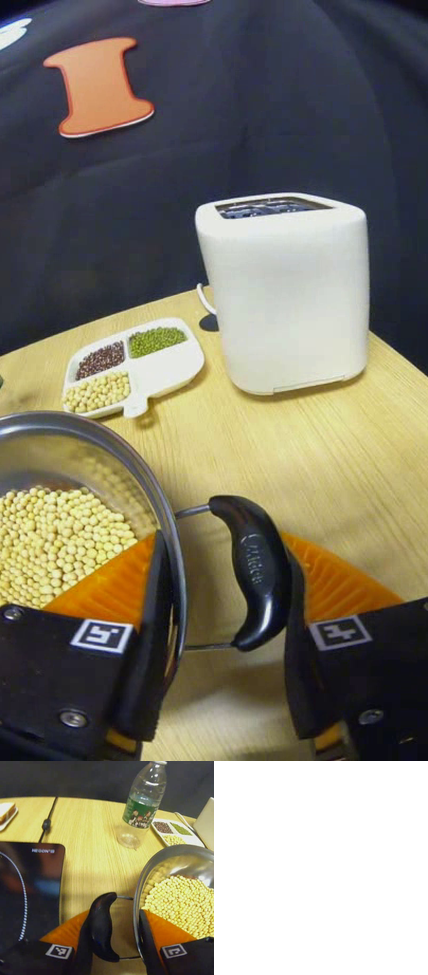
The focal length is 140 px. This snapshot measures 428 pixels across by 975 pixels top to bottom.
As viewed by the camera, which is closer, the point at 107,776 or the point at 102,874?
the point at 102,874

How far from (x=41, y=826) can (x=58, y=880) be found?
0.206m

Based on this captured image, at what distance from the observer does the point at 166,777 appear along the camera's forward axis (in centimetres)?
34.1

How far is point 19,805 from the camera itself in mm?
339

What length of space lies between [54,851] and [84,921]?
124 millimetres

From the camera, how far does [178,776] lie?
0.327 metres

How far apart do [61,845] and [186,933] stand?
8.01 inches

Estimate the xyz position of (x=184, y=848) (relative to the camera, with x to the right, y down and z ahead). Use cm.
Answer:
(13.4, -3.4, 20.6)

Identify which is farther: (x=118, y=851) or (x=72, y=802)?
(x=72, y=802)

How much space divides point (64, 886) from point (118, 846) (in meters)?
0.156

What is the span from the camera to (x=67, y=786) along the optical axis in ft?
1.262

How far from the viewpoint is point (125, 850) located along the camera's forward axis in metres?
0.293

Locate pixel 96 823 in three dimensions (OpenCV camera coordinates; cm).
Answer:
(-2.9, -13.3, 34.0)

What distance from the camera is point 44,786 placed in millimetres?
366

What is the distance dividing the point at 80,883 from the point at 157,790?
0.756 feet

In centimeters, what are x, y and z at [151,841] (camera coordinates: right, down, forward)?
(11.6, -7.7, 33.2)

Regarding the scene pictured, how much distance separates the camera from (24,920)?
120mm

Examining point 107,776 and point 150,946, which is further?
point 107,776

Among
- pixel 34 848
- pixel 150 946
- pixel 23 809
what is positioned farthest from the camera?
pixel 23 809

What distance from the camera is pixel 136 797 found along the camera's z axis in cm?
21.6

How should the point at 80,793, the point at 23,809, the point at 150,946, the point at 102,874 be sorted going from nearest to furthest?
the point at 150,946
the point at 102,874
the point at 23,809
the point at 80,793

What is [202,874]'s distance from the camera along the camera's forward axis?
228 mm

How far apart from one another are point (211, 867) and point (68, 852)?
292 mm
